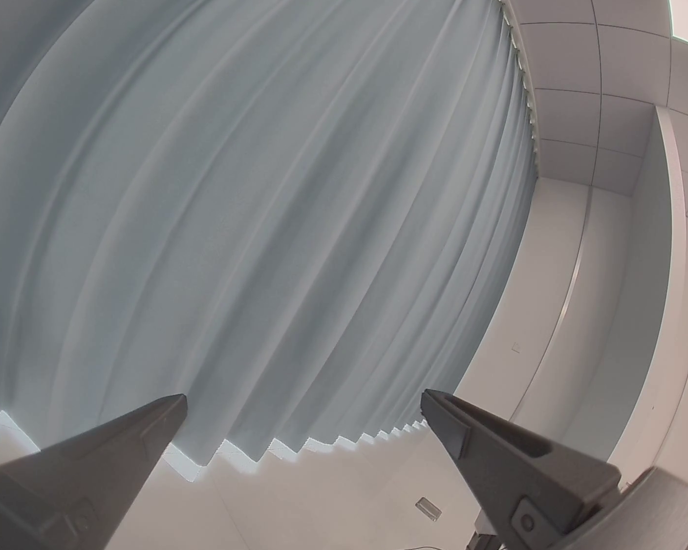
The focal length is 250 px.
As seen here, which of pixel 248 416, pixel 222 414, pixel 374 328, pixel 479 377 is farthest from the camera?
pixel 479 377

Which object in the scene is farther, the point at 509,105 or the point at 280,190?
the point at 509,105

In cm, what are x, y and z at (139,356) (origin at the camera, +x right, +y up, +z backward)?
(-40.3, -16.8, -38.9)

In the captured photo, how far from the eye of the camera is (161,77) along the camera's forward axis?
276 millimetres

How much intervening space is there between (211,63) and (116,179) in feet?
0.790

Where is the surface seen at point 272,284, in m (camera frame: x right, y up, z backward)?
(-0.159, -0.020, -0.549)

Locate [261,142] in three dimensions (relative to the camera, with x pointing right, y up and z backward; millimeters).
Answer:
(-150, 254, -430)

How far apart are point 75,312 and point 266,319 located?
376 mm

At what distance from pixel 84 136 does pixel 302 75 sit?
43.7 centimetres

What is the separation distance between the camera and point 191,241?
410 millimetres

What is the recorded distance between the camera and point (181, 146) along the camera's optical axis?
1.077 feet

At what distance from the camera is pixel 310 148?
0.455 metres

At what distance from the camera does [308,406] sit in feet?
2.688

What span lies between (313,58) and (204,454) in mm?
998

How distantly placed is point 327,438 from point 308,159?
105.5 centimetres

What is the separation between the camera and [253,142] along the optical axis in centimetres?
42.7

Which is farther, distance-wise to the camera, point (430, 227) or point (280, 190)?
point (430, 227)

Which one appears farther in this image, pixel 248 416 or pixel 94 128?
pixel 248 416

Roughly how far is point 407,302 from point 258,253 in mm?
630

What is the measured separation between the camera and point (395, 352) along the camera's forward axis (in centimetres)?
106.9

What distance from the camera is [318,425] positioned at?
89.8 centimetres

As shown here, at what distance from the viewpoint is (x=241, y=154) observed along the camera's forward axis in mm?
424

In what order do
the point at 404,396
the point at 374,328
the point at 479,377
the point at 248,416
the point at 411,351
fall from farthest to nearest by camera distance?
the point at 479,377, the point at 404,396, the point at 411,351, the point at 374,328, the point at 248,416
